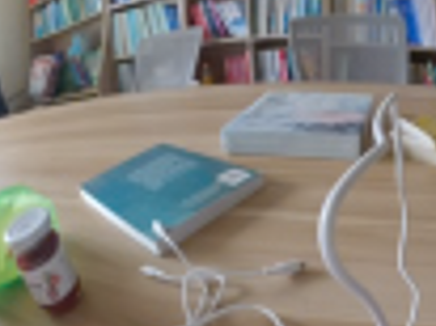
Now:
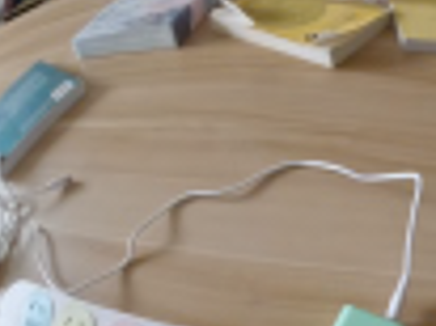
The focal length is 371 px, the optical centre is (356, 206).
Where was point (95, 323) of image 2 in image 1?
out of view
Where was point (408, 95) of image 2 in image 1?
out of view
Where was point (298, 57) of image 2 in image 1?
out of view
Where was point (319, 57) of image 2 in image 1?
out of view
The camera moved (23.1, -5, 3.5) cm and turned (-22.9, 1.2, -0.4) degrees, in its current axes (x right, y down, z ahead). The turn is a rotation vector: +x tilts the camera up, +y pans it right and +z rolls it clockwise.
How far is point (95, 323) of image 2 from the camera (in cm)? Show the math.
In image 1: out of view, so can't triangulate
Estimated depth ≈ 18.4 cm
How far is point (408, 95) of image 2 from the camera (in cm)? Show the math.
In image 1: out of view, so can't triangulate
Estimated depth ≈ 36.2 cm
